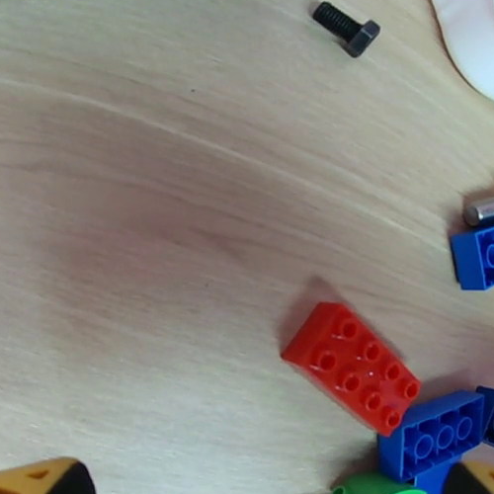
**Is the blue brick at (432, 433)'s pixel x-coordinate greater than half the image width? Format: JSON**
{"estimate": "yes"}

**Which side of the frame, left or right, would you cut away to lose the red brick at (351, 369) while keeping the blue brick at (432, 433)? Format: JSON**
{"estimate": "left"}

